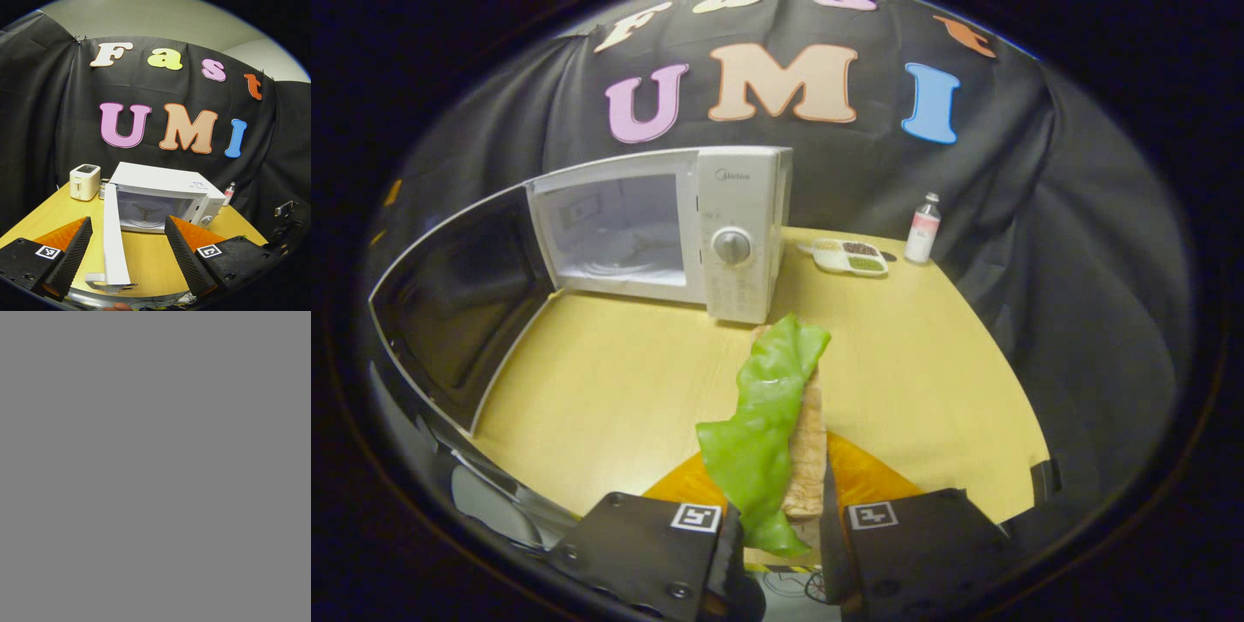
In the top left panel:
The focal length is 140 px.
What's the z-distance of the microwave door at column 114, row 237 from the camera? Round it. The microwave door at column 114, row 237 lies at roughly 18 centimetres from the camera.
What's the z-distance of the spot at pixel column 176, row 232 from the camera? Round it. The spot at pixel column 176, row 232 lies at roughly 11 centimetres from the camera.
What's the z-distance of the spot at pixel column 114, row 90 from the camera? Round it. The spot at pixel column 114, row 90 lies at roughly 71 centimetres from the camera.
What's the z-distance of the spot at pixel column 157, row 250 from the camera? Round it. The spot at pixel column 157, row 250 lies at roughly 37 centimetres from the camera.
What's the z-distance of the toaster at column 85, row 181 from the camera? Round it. The toaster at column 85, row 181 lies at roughly 55 centimetres from the camera.
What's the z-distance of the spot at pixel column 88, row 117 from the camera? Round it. The spot at pixel column 88, row 117 lies at roughly 73 centimetres from the camera.
